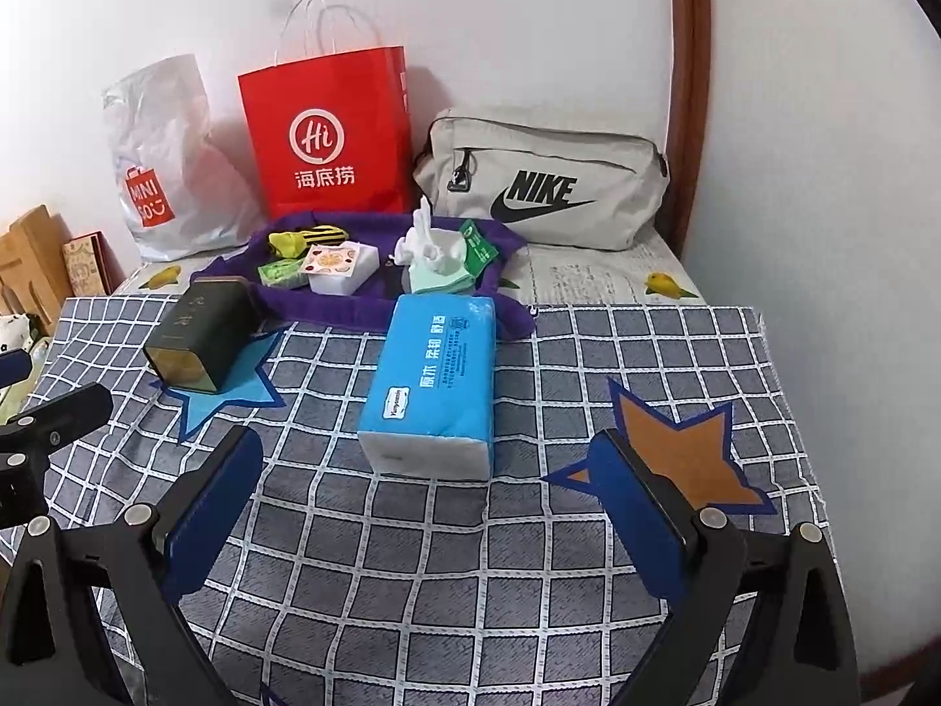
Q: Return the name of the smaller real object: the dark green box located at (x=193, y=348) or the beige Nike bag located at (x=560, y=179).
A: The dark green box.
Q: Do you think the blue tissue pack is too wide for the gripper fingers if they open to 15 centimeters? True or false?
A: False.
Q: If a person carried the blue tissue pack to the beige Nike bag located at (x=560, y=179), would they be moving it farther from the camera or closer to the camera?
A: Farther.
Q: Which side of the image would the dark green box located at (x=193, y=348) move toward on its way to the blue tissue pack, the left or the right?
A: Right.
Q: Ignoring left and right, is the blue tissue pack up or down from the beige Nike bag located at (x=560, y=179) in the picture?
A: Down.
